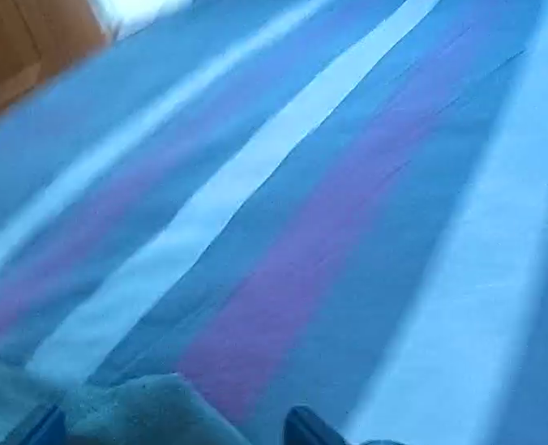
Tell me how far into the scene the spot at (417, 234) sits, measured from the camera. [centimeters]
31.2 centimeters from the camera.

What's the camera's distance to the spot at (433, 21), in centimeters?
The spot at (433, 21) sits about 59.3 centimeters away.

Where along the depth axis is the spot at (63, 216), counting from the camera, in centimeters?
Approximately 45.1 centimeters.

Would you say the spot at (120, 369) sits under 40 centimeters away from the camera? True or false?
True.

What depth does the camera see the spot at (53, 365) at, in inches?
I'd estimate 11.5 inches.

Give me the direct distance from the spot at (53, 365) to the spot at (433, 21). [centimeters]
~50.0 centimeters

